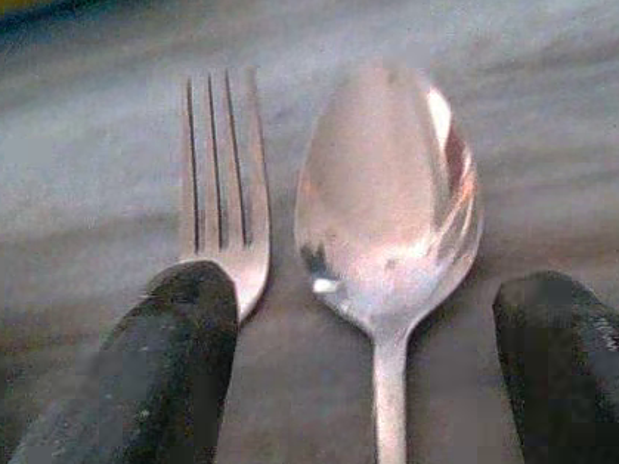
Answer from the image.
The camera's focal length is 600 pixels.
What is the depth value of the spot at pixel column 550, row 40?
149 mm, roughly.
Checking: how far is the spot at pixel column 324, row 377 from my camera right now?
It's roughly 103 mm from the lens.
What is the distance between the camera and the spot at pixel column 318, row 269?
Estimated at 121 mm.
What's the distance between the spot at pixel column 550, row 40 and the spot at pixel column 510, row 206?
About 58 mm.
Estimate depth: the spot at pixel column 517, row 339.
Roughly 91 mm.
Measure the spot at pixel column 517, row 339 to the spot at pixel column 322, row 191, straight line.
About 57 mm apart.
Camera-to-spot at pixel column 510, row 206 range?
Estimated at 114 mm.
